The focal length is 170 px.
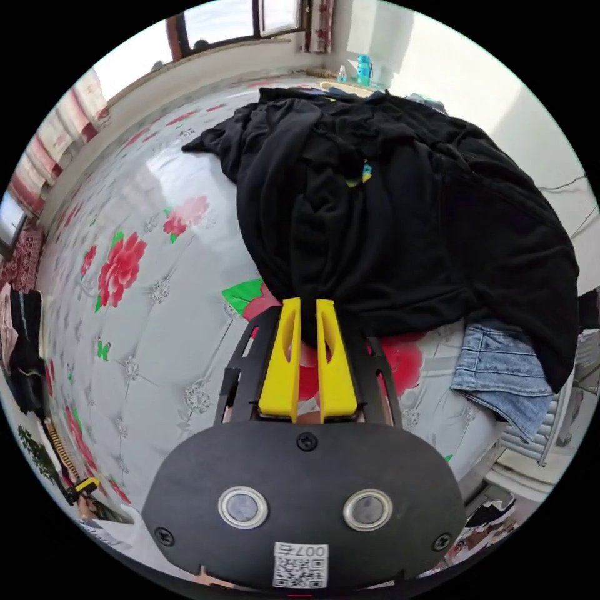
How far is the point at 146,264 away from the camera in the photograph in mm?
193

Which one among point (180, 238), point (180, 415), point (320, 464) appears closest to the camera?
point (320, 464)

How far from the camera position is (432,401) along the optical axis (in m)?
0.148

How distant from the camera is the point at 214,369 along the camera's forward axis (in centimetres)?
16.4

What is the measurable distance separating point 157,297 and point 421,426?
35.6 centimetres

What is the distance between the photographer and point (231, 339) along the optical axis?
0.559 ft

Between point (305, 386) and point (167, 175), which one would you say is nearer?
point (305, 386)

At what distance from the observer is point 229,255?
0.628ft

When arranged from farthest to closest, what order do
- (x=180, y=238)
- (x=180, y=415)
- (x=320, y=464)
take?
(x=180, y=238), (x=180, y=415), (x=320, y=464)

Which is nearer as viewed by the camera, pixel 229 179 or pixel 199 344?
pixel 199 344

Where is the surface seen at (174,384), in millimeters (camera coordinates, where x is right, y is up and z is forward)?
(-146, -89, 159)

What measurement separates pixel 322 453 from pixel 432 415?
0.195 m

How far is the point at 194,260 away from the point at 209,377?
13.9 cm

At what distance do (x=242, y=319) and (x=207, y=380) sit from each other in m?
0.078

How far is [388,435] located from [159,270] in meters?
0.280

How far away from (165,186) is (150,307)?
0.253 meters

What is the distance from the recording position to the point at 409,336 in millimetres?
164

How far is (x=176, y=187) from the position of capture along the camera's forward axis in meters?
0.228

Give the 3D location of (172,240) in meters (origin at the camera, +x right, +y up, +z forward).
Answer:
(-0.183, 0.093, 0.199)

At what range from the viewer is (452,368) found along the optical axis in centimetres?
15.4

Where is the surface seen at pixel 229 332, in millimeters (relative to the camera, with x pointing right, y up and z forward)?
(-74, -27, 172)

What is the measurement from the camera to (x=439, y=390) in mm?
150
